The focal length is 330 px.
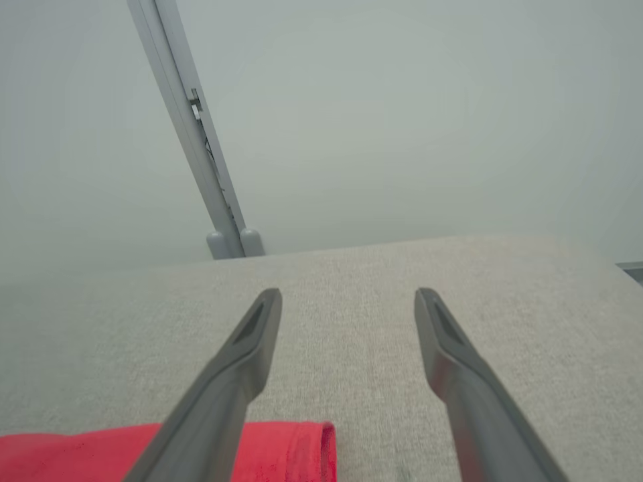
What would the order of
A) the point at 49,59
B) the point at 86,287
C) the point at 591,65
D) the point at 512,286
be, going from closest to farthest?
the point at 512,286 < the point at 86,287 < the point at 591,65 < the point at 49,59

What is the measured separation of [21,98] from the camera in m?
0.576

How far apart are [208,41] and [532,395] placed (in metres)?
0.596

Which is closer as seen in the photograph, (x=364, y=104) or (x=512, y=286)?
(x=512, y=286)

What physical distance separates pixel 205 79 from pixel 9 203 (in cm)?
49.1

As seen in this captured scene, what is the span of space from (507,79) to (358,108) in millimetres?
235

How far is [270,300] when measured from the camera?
97 millimetres

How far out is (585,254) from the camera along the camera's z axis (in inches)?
12.04

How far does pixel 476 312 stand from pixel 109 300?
34.2cm

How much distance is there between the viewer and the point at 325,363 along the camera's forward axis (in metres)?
0.227

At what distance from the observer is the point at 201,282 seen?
34.4 centimetres

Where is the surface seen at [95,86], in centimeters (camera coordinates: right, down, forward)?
(-36.2, -24.8, 56.3)

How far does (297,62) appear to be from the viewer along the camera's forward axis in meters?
0.530

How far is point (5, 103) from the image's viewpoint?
58.1 cm

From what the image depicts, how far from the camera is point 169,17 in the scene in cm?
51.4

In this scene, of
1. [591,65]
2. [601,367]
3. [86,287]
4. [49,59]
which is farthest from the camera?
[49,59]

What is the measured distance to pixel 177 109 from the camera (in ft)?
1.901

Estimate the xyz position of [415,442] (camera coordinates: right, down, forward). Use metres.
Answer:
(0.052, 0.112, 0.173)

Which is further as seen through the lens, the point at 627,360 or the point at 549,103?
the point at 549,103

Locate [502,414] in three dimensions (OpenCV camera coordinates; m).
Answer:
(0.036, 0.034, 0.061)

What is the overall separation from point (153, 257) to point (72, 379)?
20.89 inches

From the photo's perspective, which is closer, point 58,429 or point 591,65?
point 58,429

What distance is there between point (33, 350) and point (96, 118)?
452 mm
